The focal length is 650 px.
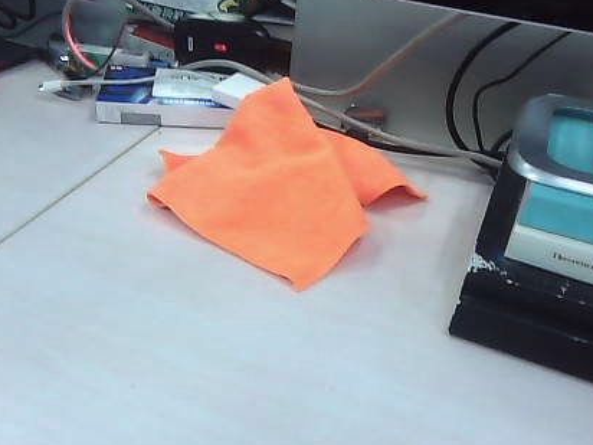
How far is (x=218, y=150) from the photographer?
57.1cm

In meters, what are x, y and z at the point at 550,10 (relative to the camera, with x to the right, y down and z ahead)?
(0.153, -0.127, 0.418)

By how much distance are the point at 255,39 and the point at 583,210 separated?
40.6cm

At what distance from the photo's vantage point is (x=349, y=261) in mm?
500

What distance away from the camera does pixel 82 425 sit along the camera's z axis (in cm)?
34.5

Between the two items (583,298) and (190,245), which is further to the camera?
(190,245)

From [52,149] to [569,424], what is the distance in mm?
474

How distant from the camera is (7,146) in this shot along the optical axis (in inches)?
23.31

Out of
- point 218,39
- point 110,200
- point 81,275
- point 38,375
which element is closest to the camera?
point 38,375

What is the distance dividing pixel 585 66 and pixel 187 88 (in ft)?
1.219

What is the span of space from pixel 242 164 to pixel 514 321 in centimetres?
25.0

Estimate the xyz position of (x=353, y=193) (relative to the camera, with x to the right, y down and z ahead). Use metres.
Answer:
(0.045, -0.023, 0.527)

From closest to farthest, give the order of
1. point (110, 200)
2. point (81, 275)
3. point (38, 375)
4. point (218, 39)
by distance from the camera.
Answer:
point (38, 375), point (81, 275), point (110, 200), point (218, 39)

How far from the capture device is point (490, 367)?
0.421 meters

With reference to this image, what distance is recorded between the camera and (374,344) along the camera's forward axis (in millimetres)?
426

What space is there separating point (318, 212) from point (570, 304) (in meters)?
0.192

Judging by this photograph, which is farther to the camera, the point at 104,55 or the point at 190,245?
the point at 104,55

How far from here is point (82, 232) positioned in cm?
49.2

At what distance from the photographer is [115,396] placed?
364mm

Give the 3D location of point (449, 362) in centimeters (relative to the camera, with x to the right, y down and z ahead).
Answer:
(9.8, 8.9, 42.1)

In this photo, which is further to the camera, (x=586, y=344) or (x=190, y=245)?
(x=190, y=245)

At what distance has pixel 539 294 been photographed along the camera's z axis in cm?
41.8

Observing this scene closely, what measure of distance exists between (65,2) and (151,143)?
233 millimetres
